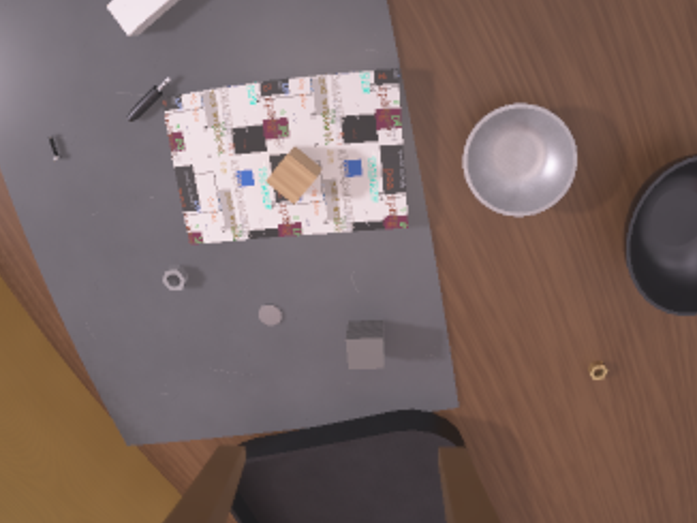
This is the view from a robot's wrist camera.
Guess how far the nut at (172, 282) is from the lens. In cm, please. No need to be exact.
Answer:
approx. 48 centimeters
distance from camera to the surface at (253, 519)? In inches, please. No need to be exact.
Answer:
approx. 24 inches
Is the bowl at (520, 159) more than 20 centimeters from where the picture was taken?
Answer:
yes
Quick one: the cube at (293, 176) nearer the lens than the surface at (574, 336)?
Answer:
yes
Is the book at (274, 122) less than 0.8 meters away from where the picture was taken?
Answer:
yes
